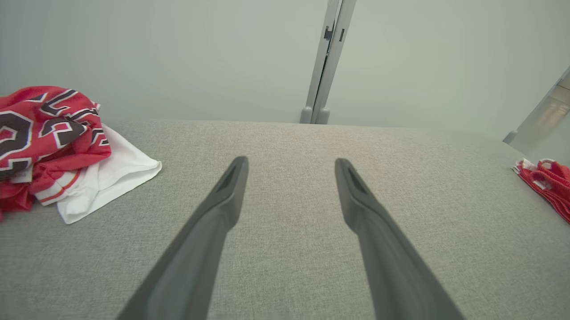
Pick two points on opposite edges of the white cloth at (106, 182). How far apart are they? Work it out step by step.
Physical size ≈ 10.1 cm
Opposite edges: (83, 217), (132, 145)
Size in pixels = √((132 − 83)² + (217 − 145)²) = 87 px
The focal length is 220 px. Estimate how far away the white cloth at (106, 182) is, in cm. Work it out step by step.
Distance = focal length × physical size ÷ size in pixels = 220 × 10.1 ÷ 87 = 25.5 cm
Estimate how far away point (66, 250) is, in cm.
18.5
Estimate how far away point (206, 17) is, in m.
0.561
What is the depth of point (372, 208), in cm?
7.4
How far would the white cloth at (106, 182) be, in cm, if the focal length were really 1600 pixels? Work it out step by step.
Distance = focal length × physical size ÷ size in pixels = 1600 × 10.1 ÷ 87 = 185.7 cm
